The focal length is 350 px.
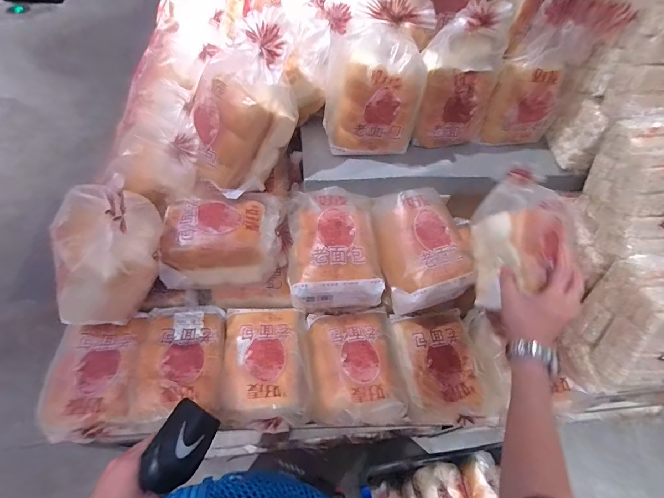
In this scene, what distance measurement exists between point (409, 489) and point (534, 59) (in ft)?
3.864

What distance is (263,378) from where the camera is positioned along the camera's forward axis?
55.9 centimetres

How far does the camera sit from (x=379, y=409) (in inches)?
21.35

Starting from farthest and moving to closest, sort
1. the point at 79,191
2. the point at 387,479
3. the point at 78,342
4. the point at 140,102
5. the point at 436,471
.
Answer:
the point at 387,479 > the point at 436,471 > the point at 140,102 > the point at 78,342 > the point at 79,191

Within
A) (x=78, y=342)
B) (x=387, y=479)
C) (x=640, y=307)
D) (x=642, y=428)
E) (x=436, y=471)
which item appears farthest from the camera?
(x=642, y=428)

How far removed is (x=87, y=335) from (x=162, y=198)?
0.846ft

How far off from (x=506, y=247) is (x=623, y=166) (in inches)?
8.83

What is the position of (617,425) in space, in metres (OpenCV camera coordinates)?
(1.128, 0.699, 1.369)

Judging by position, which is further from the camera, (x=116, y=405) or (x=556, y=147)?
(x=556, y=147)

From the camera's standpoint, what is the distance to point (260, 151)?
23.14 inches

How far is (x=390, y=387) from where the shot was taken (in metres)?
0.580

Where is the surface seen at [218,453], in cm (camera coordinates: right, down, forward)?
(-37.0, 67.0, 114.3)

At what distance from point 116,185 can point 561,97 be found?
0.754 meters

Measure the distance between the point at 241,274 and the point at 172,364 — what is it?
0.180 metres

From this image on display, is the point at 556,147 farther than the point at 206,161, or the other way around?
the point at 556,147

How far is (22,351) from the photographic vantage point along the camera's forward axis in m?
1.377

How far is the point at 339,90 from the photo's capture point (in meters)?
0.583

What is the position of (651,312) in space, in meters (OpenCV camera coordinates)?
(0.464, 0.092, 0.503)

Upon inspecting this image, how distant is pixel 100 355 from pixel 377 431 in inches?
32.22

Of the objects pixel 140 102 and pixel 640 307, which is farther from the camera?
pixel 140 102

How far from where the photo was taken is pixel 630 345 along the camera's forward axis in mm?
533

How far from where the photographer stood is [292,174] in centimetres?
66.6

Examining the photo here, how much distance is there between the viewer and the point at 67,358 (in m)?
0.559
